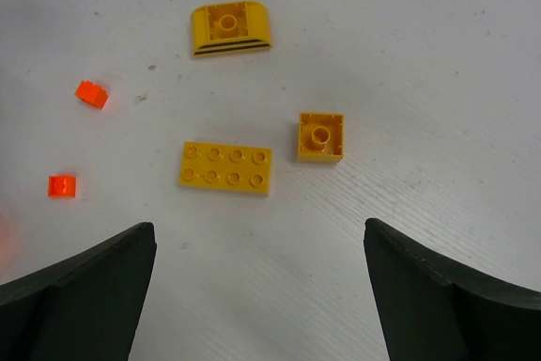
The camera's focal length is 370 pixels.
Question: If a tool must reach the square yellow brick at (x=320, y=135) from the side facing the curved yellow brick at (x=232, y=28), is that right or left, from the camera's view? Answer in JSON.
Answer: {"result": "left"}

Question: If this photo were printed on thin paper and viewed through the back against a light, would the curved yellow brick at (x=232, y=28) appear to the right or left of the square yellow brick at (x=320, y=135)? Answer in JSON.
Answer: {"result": "right"}

